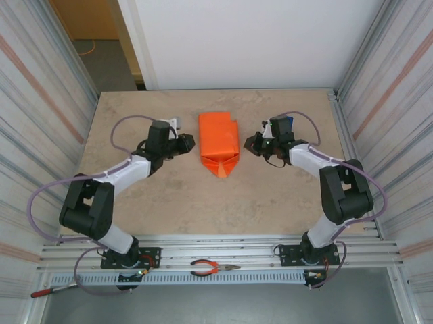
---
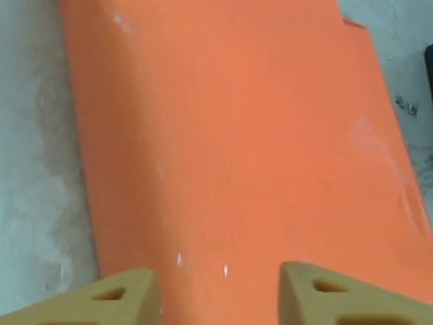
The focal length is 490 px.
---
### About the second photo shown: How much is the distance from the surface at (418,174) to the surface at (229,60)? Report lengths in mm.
In the real scene, the surface at (418,174) and the surface at (229,60) are separated by 244 mm, point to point.

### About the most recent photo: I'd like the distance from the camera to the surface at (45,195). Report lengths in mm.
The distance between the lens and the surface at (45,195) is 217 mm.

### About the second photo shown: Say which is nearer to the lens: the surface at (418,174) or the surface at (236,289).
Between the surface at (418,174) and the surface at (236,289), the one more in the foreground is the surface at (236,289).

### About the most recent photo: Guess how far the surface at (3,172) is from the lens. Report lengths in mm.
Looking through the camera, the surface at (3,172) is about 209 mm away.

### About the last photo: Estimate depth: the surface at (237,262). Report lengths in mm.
The z-distance from the camera to the surface at (237,262) is 178 mm.

